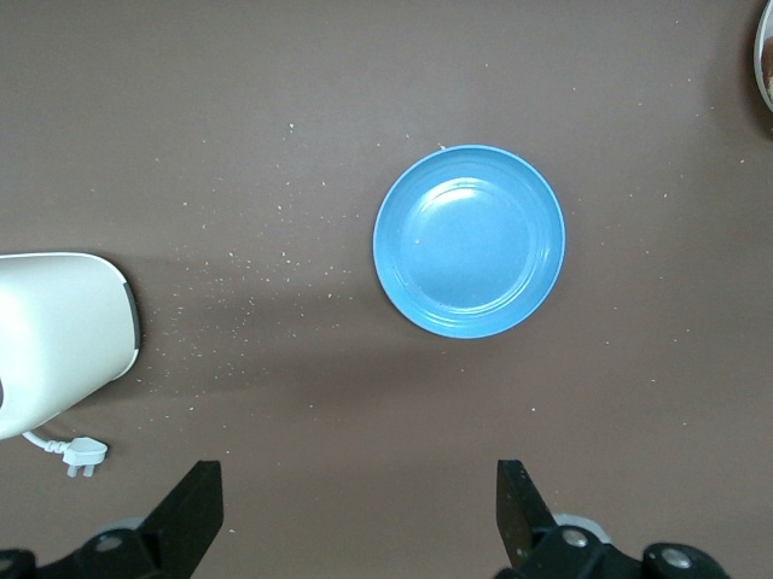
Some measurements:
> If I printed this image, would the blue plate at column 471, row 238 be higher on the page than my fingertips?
Yep
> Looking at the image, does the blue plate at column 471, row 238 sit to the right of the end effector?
Yep
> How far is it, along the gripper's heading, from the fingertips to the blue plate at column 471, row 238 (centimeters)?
About 34.1 cm
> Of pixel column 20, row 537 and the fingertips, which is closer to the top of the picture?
The fingertips
